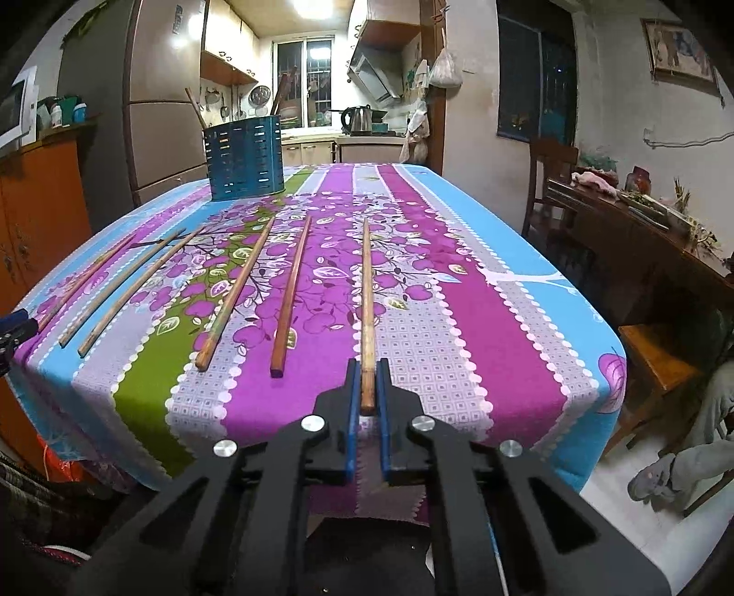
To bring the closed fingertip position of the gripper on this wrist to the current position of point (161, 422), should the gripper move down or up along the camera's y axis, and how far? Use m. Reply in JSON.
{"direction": "down", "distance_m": 0.026}

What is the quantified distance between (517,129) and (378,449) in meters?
2.02

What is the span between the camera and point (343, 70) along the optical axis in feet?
8.73

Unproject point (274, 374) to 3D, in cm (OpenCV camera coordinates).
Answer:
(-4.7, 3.5, 13.1)

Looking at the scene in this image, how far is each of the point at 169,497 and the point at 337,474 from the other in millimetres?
46

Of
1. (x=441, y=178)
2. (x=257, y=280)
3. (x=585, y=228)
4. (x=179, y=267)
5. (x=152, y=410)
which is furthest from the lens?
(x=585, y=228)

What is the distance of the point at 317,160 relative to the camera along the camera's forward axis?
2.86 meters

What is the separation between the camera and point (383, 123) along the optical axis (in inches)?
80.90

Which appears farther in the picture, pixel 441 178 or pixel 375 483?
pixel 441 178

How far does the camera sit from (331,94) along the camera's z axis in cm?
289.6

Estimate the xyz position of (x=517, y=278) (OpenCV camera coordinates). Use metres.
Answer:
(0.126, -0.021, 0.215)

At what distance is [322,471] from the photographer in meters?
0.07

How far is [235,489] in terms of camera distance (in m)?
0.06

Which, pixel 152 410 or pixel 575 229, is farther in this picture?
pixel 575 229

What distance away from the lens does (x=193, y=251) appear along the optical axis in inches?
10.22

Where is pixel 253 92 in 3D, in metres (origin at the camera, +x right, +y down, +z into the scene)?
(-1.435, -2.633, 2.555)

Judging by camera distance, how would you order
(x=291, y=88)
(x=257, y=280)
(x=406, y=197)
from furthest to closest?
(x=291, y=88) > (x=406, y=197) > (x=257, y=280)

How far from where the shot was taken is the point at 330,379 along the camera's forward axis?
5.19 inches

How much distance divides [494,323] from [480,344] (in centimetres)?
2.4

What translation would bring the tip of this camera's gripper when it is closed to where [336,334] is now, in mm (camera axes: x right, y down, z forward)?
(-19, -19, 29)

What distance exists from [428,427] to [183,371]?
13.2 cm

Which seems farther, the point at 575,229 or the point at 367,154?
the point at 367,154

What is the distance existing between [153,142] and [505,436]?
51.52 inches

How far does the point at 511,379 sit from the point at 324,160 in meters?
3.25

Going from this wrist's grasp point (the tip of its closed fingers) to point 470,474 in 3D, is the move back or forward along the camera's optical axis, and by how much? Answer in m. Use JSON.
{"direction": "back", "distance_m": 0.072}

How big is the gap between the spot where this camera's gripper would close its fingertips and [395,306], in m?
0.06

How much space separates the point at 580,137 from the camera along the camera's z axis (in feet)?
4.66
